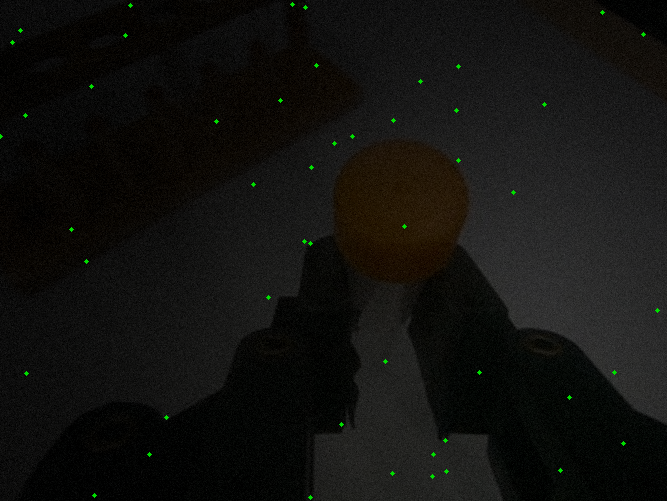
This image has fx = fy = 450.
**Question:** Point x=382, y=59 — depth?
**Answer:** 35.0cm

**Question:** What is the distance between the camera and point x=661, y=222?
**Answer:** 27.5cm

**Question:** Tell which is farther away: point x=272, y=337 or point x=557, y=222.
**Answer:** point x=557, y=222

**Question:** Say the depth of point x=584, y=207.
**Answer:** 27.9cm

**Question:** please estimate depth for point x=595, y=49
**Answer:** 39.5cm

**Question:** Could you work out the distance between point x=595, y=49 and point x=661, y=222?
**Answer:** 20.3cm

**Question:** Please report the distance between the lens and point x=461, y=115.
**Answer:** 31.9cm

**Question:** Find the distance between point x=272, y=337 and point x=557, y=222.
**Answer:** 25.0cm

